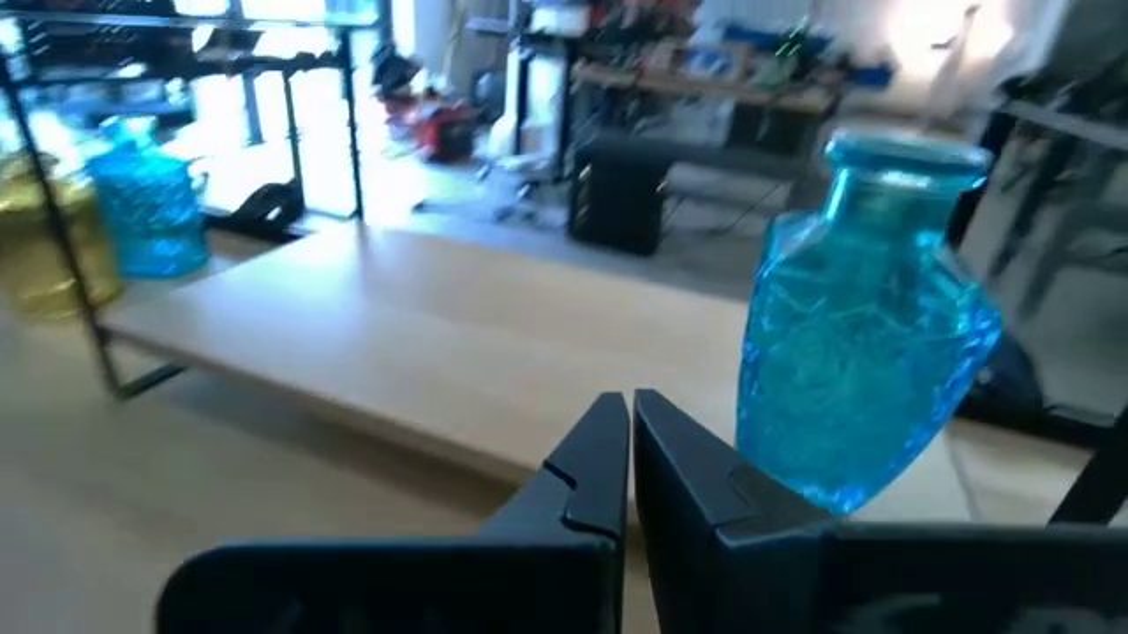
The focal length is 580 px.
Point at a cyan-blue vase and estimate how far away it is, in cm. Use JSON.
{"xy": [143, 182], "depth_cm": 41.6}
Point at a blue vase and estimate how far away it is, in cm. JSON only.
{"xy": [875, 324], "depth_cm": 16.8}
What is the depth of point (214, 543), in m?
0.229
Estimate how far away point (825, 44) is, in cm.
331.6
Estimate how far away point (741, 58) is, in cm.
336.8
